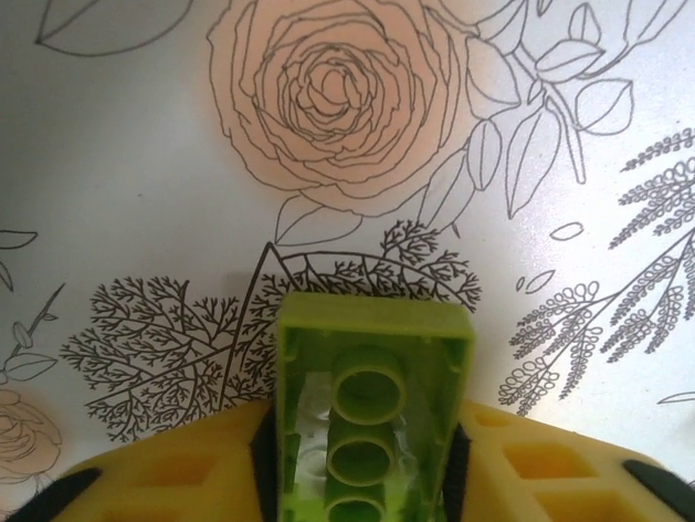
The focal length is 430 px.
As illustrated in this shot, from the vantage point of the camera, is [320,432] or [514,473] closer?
[514,473]

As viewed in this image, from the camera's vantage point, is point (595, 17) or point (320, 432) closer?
point (595, 17)

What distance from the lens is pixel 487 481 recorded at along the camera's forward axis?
60mm

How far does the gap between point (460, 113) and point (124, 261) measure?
64mm

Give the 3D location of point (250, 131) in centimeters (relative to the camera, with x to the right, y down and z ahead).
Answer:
(-1.6, -2.1, 6.9)

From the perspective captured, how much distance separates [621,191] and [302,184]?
5.4cm

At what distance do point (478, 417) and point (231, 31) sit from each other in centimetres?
7.7

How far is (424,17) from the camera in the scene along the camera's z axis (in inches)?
2.43

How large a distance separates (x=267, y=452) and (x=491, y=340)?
4.7 centimetres

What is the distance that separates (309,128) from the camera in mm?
69

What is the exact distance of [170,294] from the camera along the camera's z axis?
81 mm

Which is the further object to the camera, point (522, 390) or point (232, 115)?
point (522, 390)

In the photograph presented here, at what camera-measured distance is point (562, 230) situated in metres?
0.074

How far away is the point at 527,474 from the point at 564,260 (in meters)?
0.037

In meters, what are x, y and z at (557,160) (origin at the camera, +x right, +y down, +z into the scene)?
(0.034, -0.016, 0.070)

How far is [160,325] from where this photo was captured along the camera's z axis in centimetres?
8.4

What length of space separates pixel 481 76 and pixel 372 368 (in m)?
0.049

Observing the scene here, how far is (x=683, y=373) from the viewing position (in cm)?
8.6

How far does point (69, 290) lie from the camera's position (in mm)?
82

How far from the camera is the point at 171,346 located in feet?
0.283

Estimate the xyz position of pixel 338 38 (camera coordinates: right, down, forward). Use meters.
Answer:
(-0.001, -0.033, 0.063)
